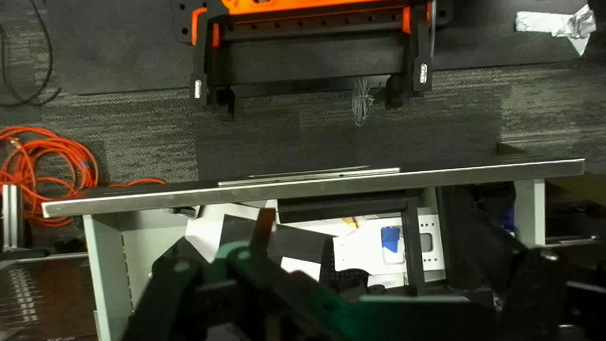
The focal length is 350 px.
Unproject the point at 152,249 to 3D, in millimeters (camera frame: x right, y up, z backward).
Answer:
(-197, -100, -450)

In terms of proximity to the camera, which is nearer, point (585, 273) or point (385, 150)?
point (585, 273)

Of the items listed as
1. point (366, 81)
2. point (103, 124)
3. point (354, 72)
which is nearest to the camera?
point (354, 72)

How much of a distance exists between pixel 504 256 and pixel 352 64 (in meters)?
0.311

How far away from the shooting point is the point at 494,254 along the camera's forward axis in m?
0.134

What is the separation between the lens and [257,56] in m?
0.397

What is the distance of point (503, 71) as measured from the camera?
110.6 centimetres

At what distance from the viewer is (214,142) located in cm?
114.1

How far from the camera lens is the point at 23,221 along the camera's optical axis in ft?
3.589

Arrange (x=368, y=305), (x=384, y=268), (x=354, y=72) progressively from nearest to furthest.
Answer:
(x=368, y=305)
(x=354, y=72)
(x=384, y=268)

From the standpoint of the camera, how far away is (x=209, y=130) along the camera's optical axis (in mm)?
1136

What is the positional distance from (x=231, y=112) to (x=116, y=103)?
844 mm

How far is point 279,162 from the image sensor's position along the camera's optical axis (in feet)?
3.760

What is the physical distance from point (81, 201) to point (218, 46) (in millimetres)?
221

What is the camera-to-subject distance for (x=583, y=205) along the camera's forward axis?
3.578 feet

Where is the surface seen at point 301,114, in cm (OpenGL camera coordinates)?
(-1.1, 18.9, -112.7)

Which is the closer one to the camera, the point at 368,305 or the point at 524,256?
the point at 368,305

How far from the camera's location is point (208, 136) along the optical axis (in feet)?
3.735

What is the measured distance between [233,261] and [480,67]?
0.406 m

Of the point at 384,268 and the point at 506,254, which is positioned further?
the point at 384,268

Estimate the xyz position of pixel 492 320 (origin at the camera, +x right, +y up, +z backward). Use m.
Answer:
(0.043, -0.034, -0.080)

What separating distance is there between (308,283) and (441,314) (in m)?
0.035

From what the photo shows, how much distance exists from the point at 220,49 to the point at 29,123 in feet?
3.591
